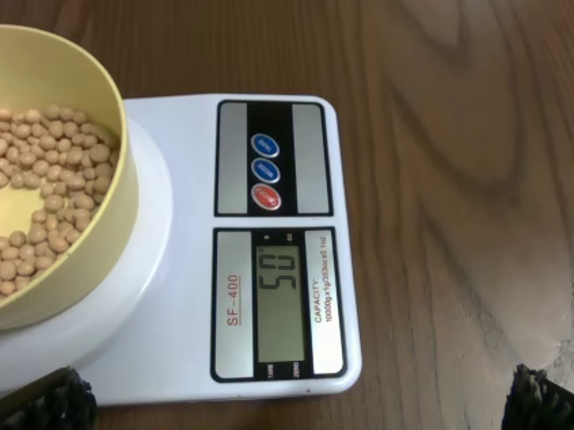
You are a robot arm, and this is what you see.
In reality, the display is 19 mm wide.
Along its longest axis, the display measures 51 mm.
